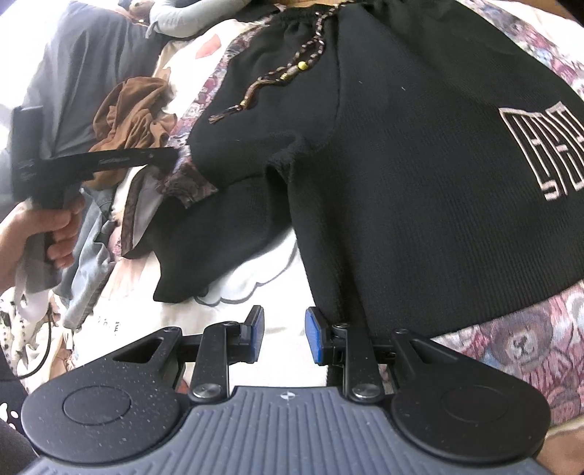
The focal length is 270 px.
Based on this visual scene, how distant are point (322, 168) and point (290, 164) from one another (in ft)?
0.081

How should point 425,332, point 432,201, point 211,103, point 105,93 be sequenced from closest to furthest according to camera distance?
point 425,332
point 432,201
point 211,103
point 105,93

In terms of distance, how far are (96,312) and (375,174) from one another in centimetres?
48.7

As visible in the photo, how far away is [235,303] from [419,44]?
1.057ft

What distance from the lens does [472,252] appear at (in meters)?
0.138

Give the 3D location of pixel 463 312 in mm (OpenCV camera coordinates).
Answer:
(97, 34, 127)

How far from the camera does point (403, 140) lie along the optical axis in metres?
0.186

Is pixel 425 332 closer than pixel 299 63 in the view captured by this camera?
Yes

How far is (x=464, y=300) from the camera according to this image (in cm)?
13.0

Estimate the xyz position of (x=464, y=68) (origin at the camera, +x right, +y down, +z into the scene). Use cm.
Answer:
(16.3, -17.0, 17.1)

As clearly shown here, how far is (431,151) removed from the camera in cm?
17.1

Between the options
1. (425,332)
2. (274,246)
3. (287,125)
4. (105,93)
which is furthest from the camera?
(105,93)

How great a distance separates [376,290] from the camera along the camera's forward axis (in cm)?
16.1

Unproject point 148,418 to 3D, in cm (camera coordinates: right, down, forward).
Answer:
(-3.0, 3.6, 4.4)

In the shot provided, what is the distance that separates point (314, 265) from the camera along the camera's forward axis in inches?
6.84

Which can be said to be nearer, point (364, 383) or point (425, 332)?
point (364, 383)

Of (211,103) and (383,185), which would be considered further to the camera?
(211,103)

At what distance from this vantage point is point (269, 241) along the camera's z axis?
22.1 centimetres

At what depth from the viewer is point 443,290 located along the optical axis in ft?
0.455

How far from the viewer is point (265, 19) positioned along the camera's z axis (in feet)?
1.485

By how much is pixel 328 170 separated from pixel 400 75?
0.131 metres

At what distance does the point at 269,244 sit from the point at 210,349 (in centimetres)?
15.2

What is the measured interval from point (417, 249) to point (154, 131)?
496 mm
